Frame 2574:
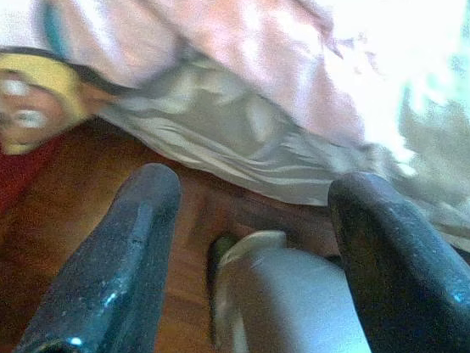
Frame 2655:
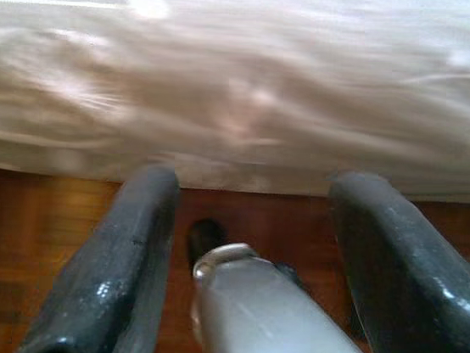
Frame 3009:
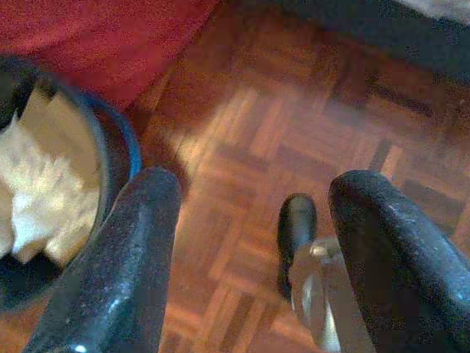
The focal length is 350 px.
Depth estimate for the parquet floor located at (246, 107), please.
648 mm
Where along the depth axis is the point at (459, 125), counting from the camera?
653 mm
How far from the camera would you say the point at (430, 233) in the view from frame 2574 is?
67 mm
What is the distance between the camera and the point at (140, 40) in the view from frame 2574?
183 mm
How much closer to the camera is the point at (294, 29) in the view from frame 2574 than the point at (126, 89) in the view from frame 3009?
378 mm
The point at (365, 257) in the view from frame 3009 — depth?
82 mm
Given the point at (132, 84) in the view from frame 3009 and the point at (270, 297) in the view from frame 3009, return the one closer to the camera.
the point at (132, 84) in the view from frame 3009
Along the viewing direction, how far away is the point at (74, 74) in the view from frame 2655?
229 mm
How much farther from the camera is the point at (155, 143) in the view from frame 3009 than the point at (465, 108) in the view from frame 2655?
408 mm
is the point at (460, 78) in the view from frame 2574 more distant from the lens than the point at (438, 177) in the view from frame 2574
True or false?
false
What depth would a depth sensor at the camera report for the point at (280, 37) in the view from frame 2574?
172 mm
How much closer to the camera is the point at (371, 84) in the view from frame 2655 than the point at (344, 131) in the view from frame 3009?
418 mm
